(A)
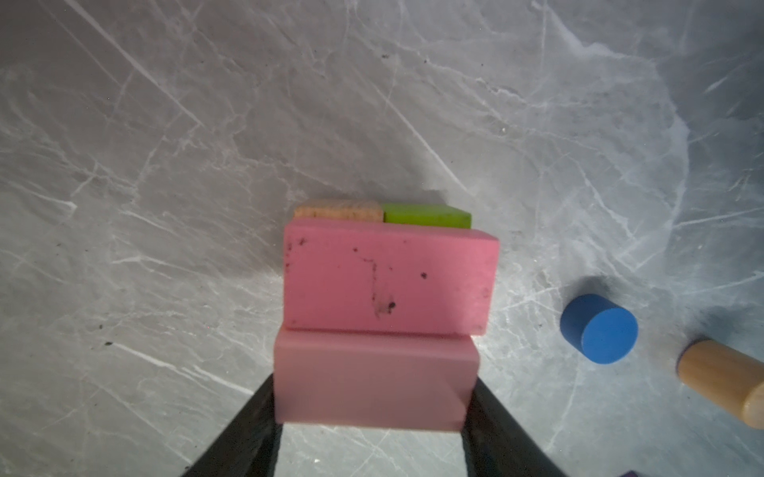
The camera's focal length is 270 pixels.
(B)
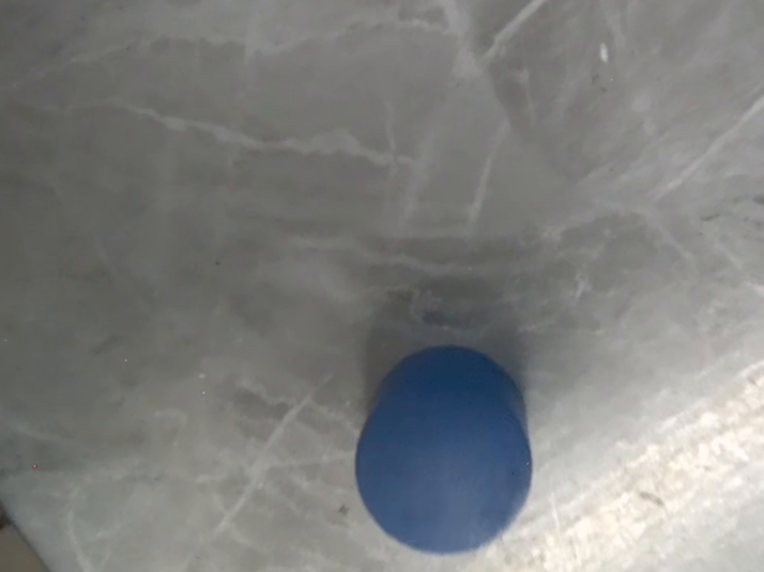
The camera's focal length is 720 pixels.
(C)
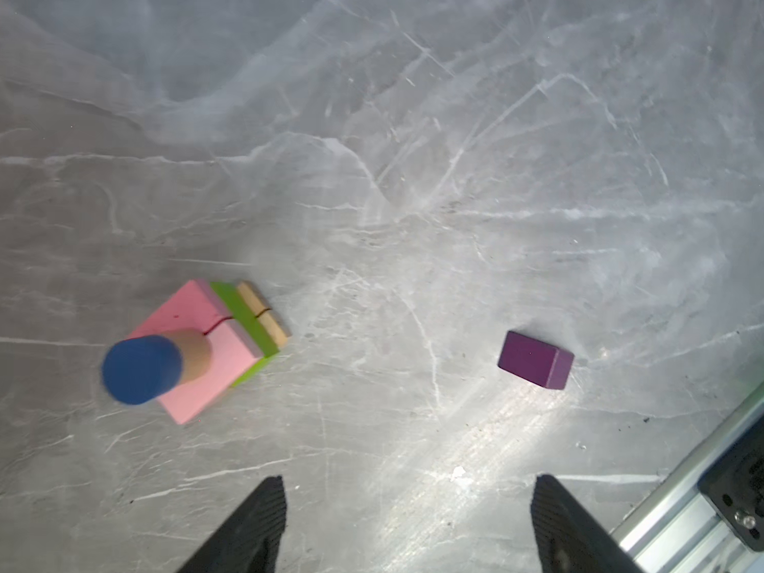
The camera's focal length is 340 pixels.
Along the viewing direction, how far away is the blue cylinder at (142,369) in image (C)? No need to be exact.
I'd estimate 166 millimetres.
